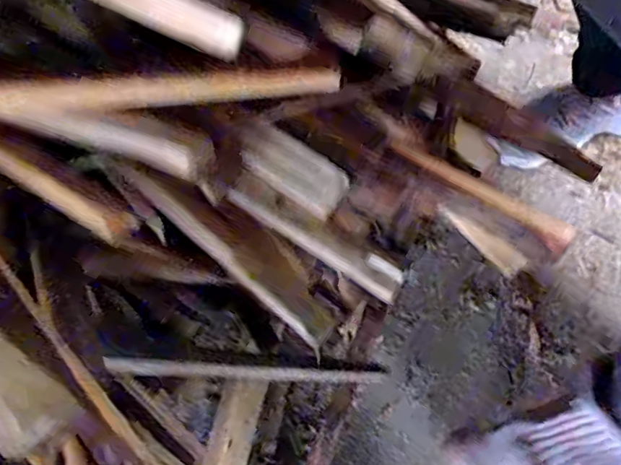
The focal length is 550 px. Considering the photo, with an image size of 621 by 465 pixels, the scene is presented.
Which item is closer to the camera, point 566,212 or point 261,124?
point 261,124

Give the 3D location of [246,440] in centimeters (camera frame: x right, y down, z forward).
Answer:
(-6.5, 21.1, 55.6)

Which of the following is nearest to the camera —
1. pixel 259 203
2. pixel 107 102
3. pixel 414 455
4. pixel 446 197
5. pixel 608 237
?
pixel 107 102

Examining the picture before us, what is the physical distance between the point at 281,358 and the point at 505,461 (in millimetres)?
149

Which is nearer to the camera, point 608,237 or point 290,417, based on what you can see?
point 290,417

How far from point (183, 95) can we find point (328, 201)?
0.087m

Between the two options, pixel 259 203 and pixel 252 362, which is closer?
pixel 259 203

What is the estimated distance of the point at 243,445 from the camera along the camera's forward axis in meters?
0.554

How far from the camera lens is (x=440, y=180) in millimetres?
354

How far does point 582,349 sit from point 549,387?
0.193 feet

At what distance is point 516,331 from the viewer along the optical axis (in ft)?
1.969

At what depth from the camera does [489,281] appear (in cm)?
62.3

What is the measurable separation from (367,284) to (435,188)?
0.109 meters

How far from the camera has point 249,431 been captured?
1.835 ft

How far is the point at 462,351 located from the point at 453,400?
5.4 cm

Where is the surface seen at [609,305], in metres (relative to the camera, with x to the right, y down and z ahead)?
(0.333, 0.082, 0.611)

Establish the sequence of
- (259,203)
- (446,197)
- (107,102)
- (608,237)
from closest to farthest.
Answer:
(107,102) < (259,203) < (446,197) < (608,237)

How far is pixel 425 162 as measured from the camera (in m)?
0.353

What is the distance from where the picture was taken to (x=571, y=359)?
585mm

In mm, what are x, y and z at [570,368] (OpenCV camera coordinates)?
(276, 144, 581)

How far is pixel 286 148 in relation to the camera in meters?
0.279

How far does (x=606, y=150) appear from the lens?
0.682 metres
